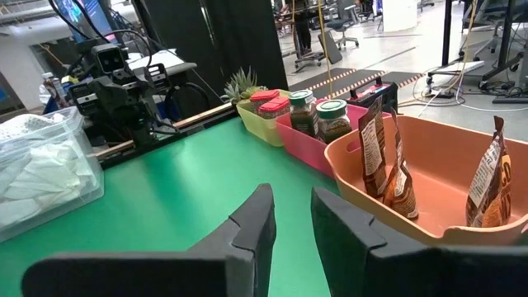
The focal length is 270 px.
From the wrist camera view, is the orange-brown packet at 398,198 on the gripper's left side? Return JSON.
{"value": false}
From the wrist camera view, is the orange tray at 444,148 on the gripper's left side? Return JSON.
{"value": false}
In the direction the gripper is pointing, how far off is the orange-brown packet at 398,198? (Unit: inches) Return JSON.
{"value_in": 6.2}
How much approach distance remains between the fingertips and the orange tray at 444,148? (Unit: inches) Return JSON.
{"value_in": 8.8}
